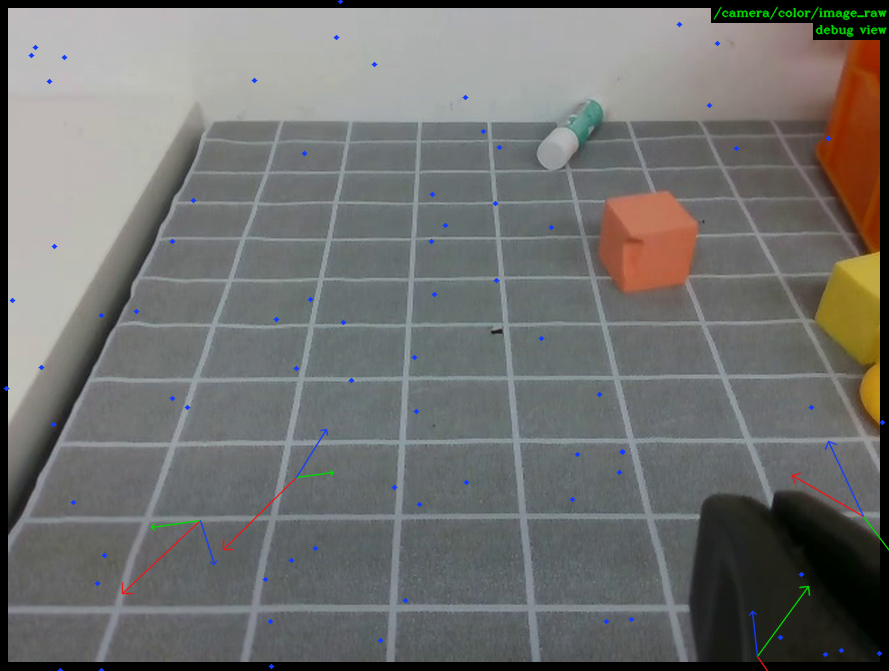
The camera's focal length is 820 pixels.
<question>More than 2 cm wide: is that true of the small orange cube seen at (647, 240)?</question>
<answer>Yes.</answer>
